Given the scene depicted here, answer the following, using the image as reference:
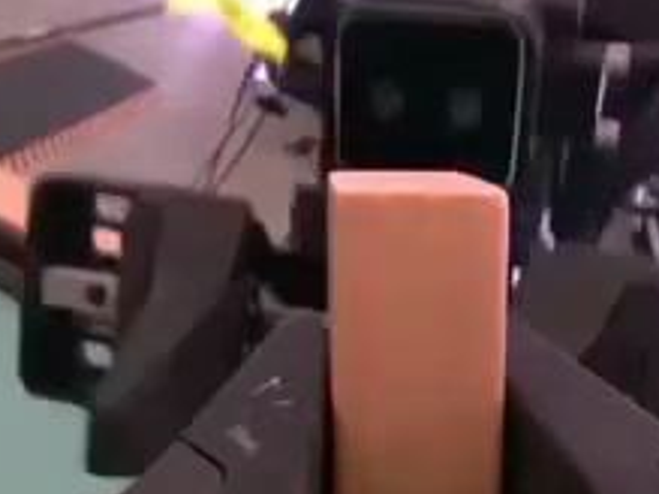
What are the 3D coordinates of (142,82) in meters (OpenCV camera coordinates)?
(-0.727, -0.639, 3.751)

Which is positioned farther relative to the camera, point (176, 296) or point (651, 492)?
point (176, 296)

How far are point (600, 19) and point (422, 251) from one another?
7.96 inches

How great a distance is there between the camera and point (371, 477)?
0.085 meters

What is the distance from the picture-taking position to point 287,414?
0.264 ft

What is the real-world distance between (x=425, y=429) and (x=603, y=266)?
0.381 ft

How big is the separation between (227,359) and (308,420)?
0.111 meters

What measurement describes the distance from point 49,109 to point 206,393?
3.161 m

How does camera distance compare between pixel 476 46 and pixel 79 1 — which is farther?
pixel 79 1

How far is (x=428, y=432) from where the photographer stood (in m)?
0.085

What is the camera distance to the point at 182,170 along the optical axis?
3.213 metres

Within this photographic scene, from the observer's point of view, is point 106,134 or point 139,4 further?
point 139,4

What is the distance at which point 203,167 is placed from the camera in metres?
3.328

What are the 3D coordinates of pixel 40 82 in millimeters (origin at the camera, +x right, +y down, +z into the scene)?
(-993, -564, 3295)

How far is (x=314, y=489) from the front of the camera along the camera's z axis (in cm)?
7.2

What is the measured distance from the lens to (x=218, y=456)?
2.87 inches

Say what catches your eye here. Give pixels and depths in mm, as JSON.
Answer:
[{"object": "salmon-pink block", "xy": [416, 420], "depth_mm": 84}]

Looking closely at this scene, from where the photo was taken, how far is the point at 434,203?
8.3 cm
